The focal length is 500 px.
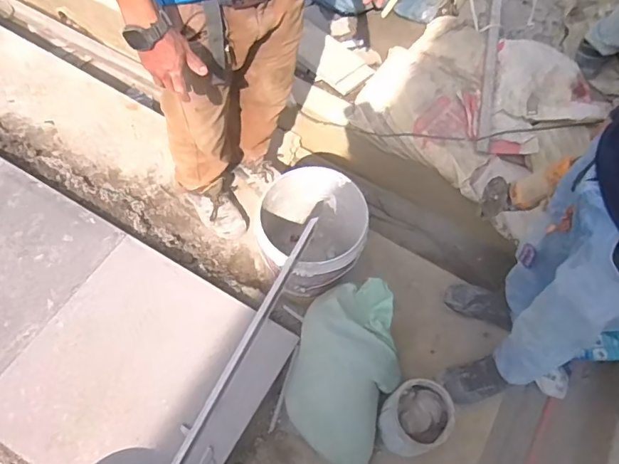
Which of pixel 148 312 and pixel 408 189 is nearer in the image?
pixel 148 312

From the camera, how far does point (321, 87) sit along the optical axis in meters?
1.866

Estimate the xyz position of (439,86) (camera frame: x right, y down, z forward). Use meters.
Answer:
(0.484, -0.543, 1.849)

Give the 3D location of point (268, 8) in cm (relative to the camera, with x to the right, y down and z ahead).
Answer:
(-8.5, -46.5, 103.3)

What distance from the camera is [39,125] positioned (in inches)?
69.38

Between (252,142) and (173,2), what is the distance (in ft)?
2.003

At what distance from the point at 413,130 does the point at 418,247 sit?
46.7 cm

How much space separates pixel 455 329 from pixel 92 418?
104.5 cm

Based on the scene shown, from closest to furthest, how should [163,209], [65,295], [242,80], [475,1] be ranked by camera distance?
[242,80], [65,295], [163,209], [475,1]

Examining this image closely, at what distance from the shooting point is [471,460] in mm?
1337

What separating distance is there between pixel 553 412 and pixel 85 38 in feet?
7.874

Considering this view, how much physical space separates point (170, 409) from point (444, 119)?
1.283 m

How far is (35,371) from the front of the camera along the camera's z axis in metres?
1.281

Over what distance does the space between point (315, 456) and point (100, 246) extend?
0.846m

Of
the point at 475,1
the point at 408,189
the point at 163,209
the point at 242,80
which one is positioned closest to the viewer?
the point at 242,80

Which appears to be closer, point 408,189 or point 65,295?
point 65,295

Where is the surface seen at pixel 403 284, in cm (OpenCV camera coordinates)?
(29.6, 16.4, 155.8)

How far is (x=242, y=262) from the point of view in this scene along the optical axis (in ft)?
5.150

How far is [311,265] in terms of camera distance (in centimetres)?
129.0

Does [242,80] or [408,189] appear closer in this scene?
[242,80]

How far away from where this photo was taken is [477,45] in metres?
1.922

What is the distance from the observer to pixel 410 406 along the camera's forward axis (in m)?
1.257

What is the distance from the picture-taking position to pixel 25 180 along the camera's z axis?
1533 millimetres
